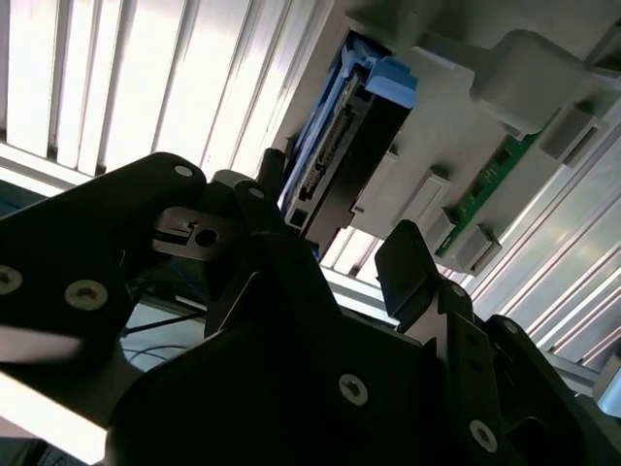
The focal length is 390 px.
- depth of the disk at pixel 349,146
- Maybe 14.0 cm.
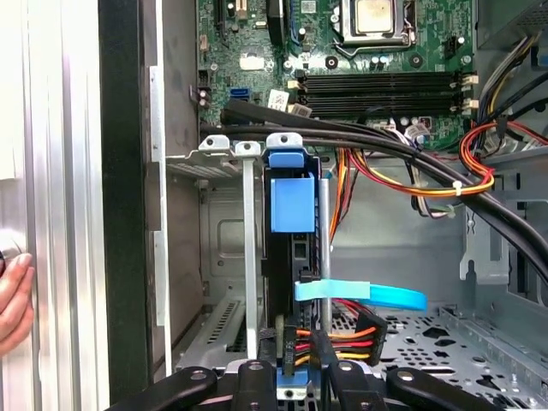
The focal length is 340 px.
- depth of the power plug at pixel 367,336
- Maybe 16.9 cm.
